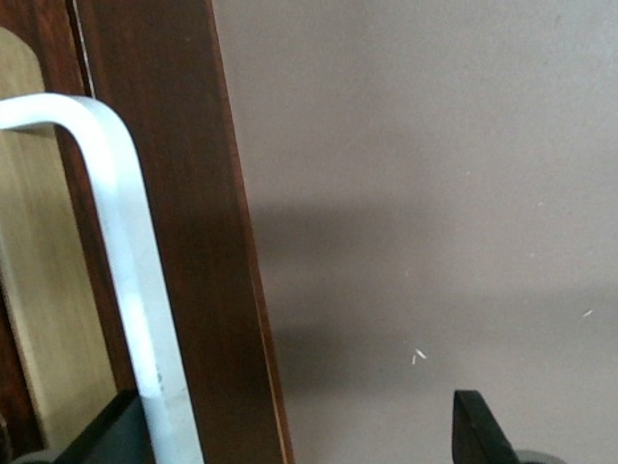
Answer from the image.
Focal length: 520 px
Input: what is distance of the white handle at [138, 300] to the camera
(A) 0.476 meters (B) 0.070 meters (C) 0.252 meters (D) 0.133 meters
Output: D
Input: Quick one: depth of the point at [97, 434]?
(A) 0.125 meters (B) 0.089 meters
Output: A
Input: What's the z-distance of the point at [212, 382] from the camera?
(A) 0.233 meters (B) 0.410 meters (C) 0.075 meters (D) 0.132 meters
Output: A
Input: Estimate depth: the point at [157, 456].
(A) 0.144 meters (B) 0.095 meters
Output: A
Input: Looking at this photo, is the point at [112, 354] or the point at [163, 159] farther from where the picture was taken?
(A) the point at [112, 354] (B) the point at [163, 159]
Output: B
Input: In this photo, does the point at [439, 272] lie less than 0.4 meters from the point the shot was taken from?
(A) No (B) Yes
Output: B
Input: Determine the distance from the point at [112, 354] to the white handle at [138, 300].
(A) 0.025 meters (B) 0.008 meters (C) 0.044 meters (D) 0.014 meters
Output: C
